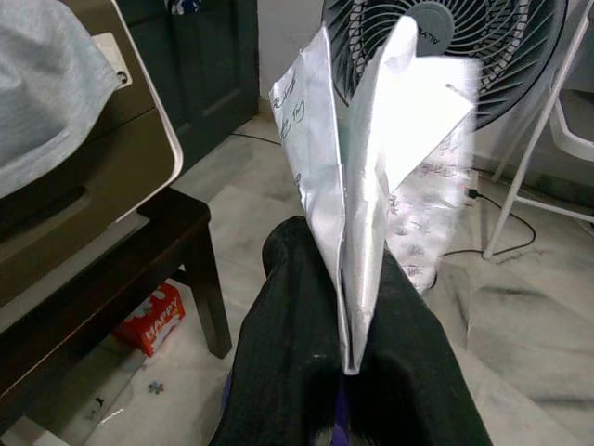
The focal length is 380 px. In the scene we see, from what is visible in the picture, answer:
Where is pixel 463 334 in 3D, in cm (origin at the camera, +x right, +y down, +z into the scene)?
(41.4, 28.6, 90.8)

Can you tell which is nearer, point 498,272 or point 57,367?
point 57,367

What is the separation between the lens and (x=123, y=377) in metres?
0.793

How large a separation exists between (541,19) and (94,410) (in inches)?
38.03

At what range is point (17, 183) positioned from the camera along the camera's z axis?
11.17 inches

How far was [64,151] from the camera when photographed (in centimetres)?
30.5

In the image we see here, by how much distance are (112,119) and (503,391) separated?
926 mm

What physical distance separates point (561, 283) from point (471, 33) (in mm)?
902

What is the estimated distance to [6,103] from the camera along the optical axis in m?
0.262

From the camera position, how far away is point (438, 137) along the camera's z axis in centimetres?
8.0

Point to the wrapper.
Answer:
[371, 177]

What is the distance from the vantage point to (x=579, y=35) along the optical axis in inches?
36.36

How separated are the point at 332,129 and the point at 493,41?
0.443 meters

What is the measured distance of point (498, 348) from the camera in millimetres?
886

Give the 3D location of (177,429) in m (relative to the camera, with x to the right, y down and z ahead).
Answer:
(-0.240, 0.431, 0.749)

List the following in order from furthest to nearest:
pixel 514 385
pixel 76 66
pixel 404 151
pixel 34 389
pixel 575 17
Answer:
pixel 575 17 > pixel 514 385 > pixel 34 389 > pixel 76 66 > pixel 404 151

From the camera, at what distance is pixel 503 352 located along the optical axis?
0.879 metres

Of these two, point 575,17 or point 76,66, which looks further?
point 575,17
